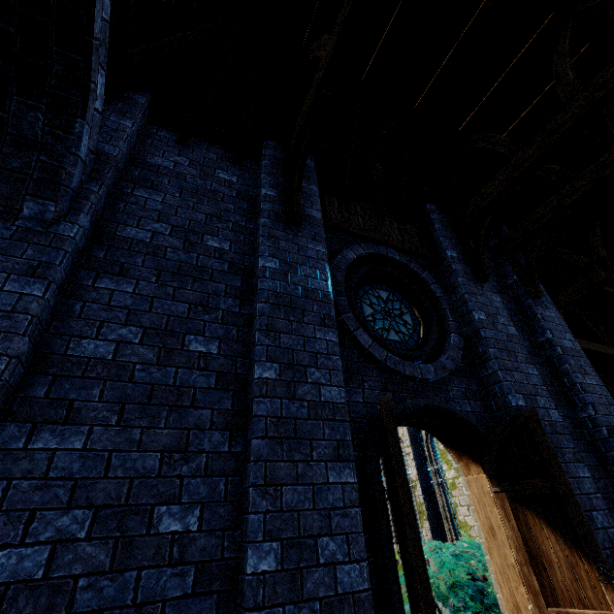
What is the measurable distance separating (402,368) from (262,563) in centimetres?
282

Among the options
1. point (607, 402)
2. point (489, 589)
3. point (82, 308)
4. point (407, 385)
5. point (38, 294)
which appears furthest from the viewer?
point (607, 402)

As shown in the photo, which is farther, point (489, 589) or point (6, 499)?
point (489, 589)

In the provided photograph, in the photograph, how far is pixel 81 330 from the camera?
292cm

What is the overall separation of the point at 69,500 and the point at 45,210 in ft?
8.59

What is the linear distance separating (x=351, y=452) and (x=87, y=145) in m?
4.30

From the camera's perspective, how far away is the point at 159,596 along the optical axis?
2196mm

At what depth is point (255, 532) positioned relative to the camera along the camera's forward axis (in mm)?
2395

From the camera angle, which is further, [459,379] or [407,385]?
[459,379]

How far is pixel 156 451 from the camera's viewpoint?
104 inches

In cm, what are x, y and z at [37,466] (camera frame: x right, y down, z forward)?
(-200, 118, 230)

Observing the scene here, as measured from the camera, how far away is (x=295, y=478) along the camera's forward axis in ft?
8.90

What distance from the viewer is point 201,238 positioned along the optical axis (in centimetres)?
414

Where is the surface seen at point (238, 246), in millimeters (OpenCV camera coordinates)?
(-962, -841, 4329)

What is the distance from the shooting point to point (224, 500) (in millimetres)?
2662

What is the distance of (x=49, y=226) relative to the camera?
304 cm

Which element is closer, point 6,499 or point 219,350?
point 6,499

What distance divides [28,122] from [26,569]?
12.4 feet

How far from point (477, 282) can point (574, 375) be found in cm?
236

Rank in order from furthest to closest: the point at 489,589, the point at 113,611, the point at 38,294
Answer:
the point at 489,589, the point at 38,294, the point at 113,611

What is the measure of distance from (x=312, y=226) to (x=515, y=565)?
5.02m

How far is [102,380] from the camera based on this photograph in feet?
9.08

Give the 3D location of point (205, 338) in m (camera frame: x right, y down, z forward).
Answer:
(-1.11, 0.34, 3.39)
